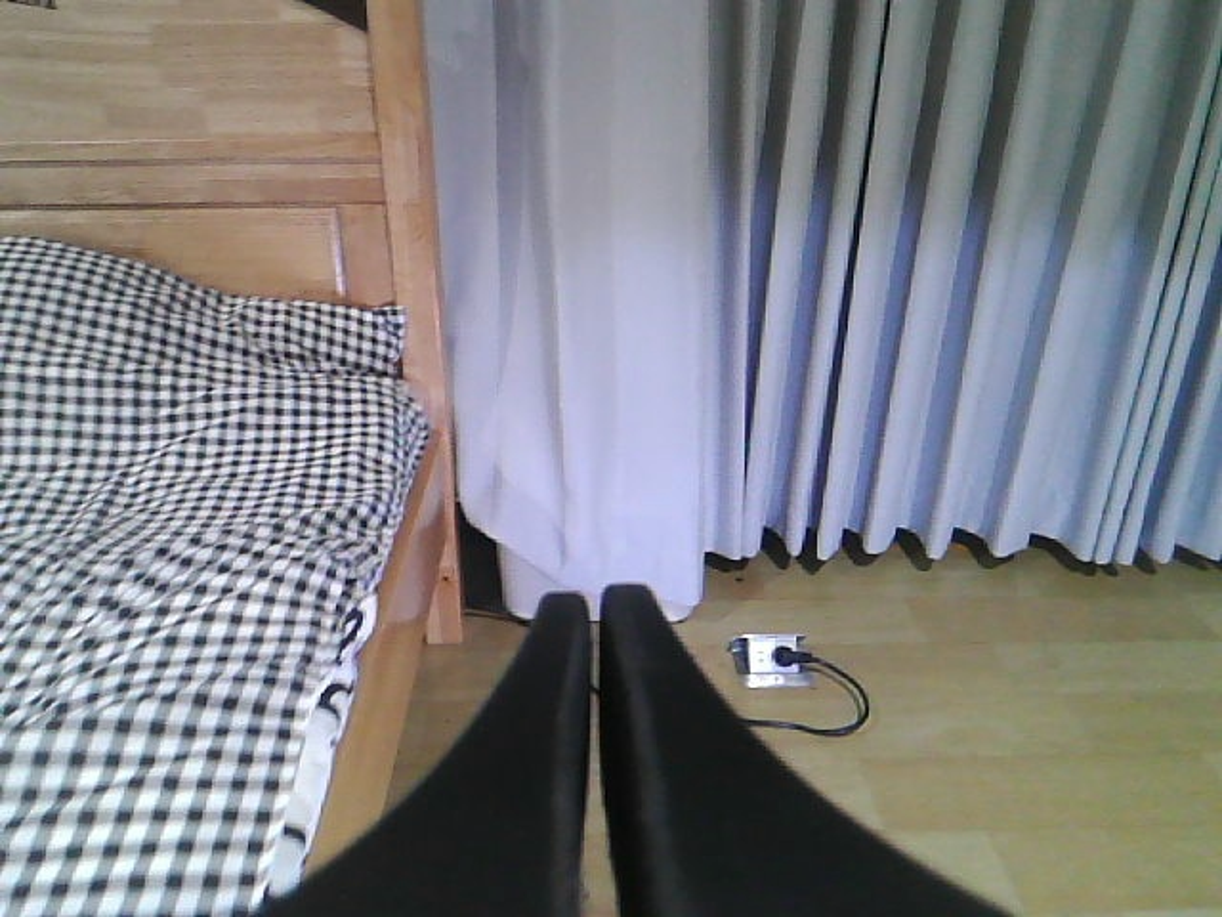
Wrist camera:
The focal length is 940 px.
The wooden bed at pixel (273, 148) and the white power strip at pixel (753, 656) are 105 cm apart.
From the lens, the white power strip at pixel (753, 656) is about 154 cm away.
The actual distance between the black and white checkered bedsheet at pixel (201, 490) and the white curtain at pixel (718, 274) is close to 86 cm.
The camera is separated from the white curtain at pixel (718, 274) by 151 cm.
